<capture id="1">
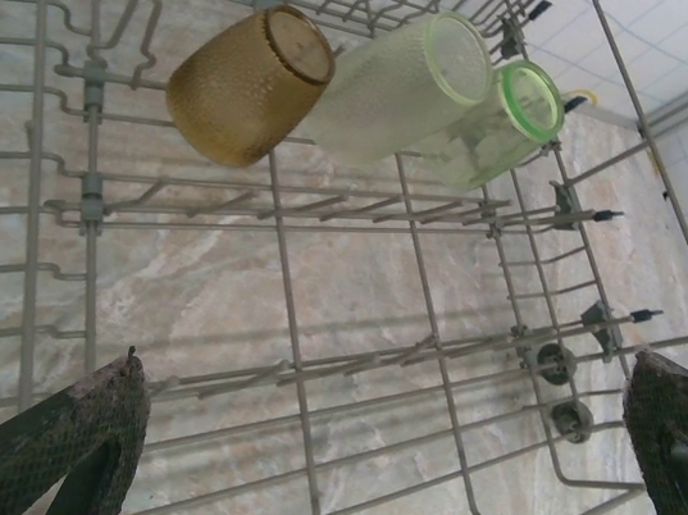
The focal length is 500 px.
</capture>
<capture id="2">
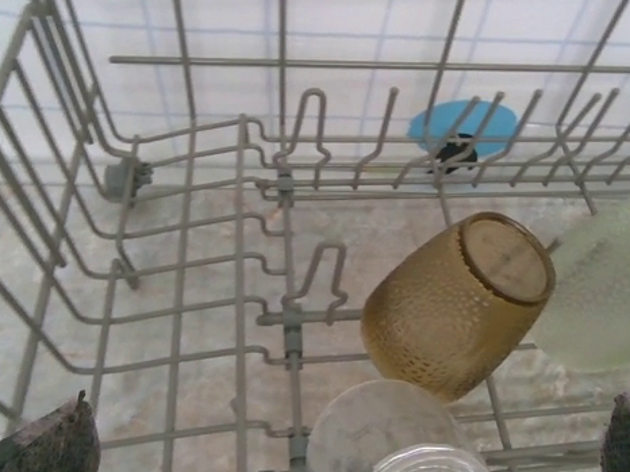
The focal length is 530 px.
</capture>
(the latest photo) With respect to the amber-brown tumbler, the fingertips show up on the left side of the frame.
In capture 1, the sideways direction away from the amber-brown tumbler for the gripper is right.
